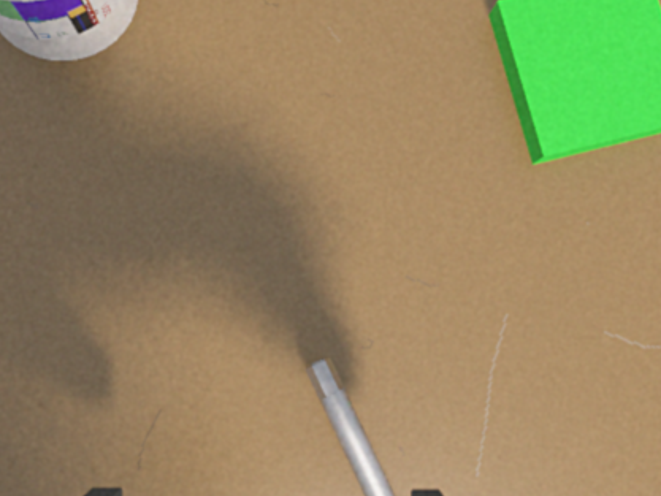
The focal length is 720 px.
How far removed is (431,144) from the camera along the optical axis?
232 millimetres

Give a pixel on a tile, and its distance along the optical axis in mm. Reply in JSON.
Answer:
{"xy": [590, 65], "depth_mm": 230}

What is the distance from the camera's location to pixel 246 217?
223 millimetres

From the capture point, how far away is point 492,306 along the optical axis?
22.6cm

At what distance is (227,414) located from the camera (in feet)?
0.70

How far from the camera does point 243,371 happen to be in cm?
21.6

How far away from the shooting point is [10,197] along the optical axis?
8.55 inches

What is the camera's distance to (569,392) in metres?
0.22

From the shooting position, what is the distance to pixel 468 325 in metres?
0.22
